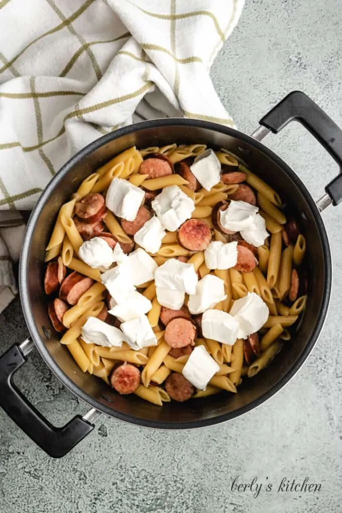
| the penne pasta at (274,259) depth estimate | 30 inches |
| depth of the spot at (314,87) | 34 inches |
| camera depth of the sliced sausage at (114,241) | 30 inches |
